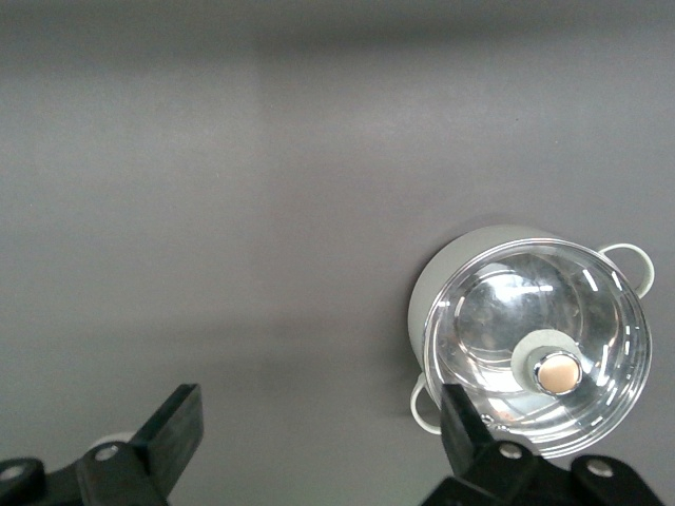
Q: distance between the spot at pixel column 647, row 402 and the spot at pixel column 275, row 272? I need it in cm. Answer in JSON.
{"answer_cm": 56}
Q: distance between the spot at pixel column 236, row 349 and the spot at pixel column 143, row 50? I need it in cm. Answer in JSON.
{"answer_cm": 43}
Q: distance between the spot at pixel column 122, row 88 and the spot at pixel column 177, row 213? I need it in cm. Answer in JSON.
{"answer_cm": 18}
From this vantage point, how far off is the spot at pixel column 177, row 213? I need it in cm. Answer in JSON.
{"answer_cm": 57}
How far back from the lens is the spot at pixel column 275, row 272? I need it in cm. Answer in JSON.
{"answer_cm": 57}
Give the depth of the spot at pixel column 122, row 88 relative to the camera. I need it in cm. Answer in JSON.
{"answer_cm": 54}
